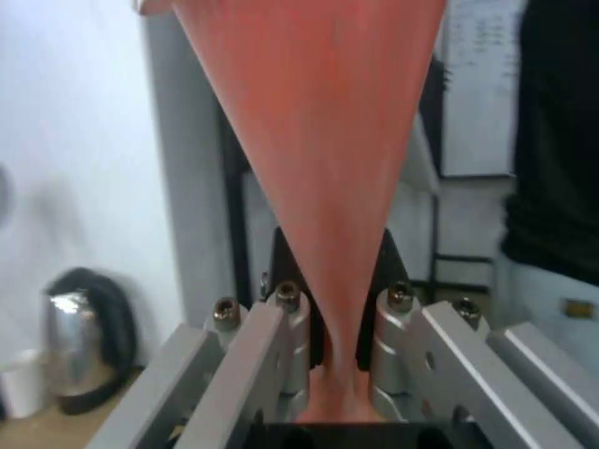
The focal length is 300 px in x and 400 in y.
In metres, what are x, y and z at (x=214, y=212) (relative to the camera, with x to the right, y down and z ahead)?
(-0.222, -0.025, 0.786)

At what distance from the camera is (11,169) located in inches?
30.90

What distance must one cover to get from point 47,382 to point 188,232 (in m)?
0.424

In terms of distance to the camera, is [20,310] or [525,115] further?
[20,310]

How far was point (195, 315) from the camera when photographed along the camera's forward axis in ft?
2.463

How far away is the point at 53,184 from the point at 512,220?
3.892 ft

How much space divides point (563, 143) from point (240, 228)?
745 millimetres

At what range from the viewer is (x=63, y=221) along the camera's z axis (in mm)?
783

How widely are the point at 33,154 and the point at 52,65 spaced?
193 mm

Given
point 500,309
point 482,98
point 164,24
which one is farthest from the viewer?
point 482,98

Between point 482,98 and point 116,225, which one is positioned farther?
point 482,98

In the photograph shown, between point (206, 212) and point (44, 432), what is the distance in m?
0.498

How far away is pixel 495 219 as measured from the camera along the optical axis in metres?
2.377

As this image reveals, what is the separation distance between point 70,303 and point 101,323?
70 millimetres

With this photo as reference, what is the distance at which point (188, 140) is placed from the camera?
27.38 inches

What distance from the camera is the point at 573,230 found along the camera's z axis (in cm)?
66.1

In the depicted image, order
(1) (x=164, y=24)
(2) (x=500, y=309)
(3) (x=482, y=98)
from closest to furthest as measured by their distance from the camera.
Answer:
(1) (x=164, y=24) → (2) (x=500, y=309) → (3) (x=482, y=98)

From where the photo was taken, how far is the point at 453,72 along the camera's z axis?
80.83 inches

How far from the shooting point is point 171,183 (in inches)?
26.13

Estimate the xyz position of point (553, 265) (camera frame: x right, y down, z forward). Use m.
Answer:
(0.583, 0.071, 0.694)

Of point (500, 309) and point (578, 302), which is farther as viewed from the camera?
point (500, 309)

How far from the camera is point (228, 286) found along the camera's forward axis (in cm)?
85.2

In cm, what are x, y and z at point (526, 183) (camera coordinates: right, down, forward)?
(55.0, -7.6, 73.3)
